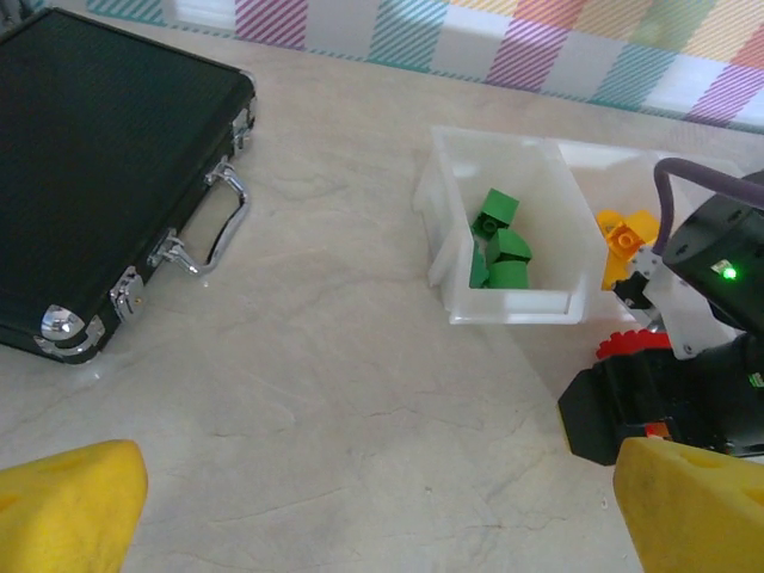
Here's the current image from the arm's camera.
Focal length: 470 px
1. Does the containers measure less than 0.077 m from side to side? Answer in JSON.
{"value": false}
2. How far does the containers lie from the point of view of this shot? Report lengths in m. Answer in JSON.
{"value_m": 0.382}
